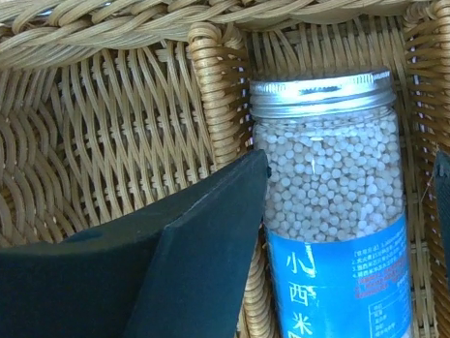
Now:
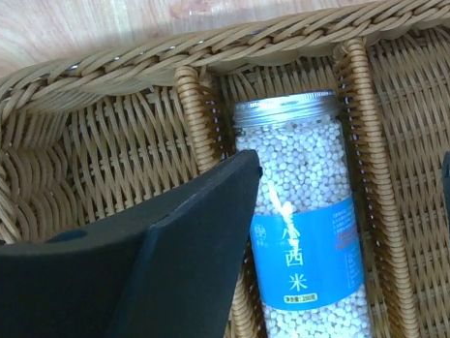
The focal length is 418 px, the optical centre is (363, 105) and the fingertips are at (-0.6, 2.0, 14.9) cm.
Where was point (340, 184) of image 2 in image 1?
[390, 198]
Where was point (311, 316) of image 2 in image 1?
out of view
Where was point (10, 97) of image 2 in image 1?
out of view
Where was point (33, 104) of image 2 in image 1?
out of view
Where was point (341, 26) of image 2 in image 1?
out of view
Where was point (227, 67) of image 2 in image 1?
[263, 23]
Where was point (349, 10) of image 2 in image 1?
out of view
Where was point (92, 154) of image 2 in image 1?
[88, 121]
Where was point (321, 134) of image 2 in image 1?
[369, 131]
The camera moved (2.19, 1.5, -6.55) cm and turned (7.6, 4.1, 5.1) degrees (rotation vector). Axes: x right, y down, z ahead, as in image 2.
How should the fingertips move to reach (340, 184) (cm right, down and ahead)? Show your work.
Match in image 1: (390, 198)
Lens distortion: small
With the camera's turn undone = (390, 198) rotated by (-7.6, -4.1, -5.1) degrees = (372, 256)
Parallax in y = 256 - 184 = 72 px
Pixels from centre = 256 - 105 = 151 px
Depth = (focal length * move down - pixels from centre * move ahead) / parallax = (418 * 1.5 - 151 * (-6.55)) / 72 = (627 - (-989.05)) / 72 = 1616.05 / 72 = 22.4 cm
Right of the camera = (x - centre x) * depth / focal length = (340 - 363) * 22.4 / 418 = -1.2 cm
Down from the camera = (y - centre y) * depth / focal length = (184 - 105) * 22.4 / 418 = 4.2 cm
Offset = (right, down, depth) - fingertips = (-1.2, 4.2, 22.4) - (-0.6, 2.0, 14.9) = (-0.6, 2.2, 7.5) cm
Would closing now pinch that exact spot? no
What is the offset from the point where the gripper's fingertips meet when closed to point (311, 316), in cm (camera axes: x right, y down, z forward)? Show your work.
Match in image 1: out of view, so can't triangulate
Depth ≈ 21.4 cm
Right of the camera = (x - centre x) * depth / focal length = (311 - 363) * 21.4 / 418 = -2.7 cm
Down from the camera = (y - centre y) * depth / focal length = (316 - 105) * 21.4 / 418 = 10.8 cm
Offset = (right, down, depth) - fingertips = (-2.7, 10.8, 21.4) - (-0.6, 2.0, 14.9) = (-2.1, 8.8, 6.5) cm
Would closing now pinch that exact spot? no
